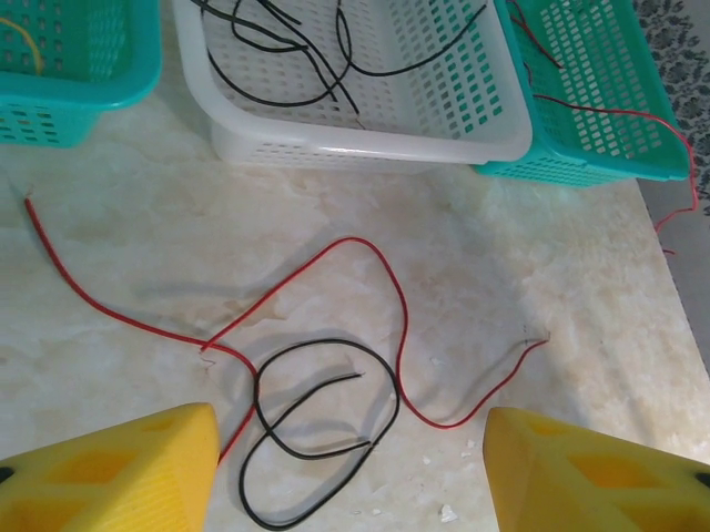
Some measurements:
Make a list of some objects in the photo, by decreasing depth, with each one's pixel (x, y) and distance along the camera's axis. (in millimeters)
teal plastic basket: [601, 48]; 541 mm
white plastic basket: [467, 105]; 378 mm
teal plastic basket: [98, 55]; 267 mm

